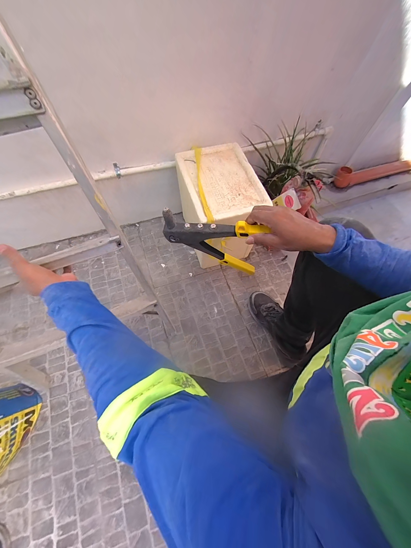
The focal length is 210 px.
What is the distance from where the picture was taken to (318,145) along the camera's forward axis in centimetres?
91.2

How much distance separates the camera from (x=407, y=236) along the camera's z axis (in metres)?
1.154

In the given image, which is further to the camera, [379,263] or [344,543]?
[379,263]

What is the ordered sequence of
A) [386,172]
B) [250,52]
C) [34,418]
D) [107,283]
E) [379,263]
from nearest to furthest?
[379,263] → [250,52] → [34,418] → [107,283] → [386,172]

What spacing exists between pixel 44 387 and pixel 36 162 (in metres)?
0.722

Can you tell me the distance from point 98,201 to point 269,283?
2.382 ft

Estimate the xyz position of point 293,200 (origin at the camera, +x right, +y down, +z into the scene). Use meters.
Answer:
(0.285, -0.239, 0.678)

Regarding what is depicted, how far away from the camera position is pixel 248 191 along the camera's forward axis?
66.4 centimetres

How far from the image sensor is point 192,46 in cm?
51.1

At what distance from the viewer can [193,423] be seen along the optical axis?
0.612ft

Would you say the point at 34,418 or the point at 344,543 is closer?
the point at 344,543

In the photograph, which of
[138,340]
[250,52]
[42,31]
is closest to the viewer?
[138,340]

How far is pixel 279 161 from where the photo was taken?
836mm

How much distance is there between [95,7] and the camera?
43.8cm

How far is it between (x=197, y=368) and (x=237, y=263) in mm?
452

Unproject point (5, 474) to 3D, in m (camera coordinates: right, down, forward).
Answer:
(-0.591, 0.593, 0.615)

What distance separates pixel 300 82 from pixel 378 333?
0.822 m

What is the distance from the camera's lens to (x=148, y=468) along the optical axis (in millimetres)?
184

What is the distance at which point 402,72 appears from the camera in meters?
0.778

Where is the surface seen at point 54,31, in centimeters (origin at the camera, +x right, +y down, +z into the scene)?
(-32.8, -52.7, 45.3)

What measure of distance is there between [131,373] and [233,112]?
0.788 meters

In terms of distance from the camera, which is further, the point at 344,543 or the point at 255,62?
the point at 255,62

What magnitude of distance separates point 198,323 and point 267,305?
27.4cm
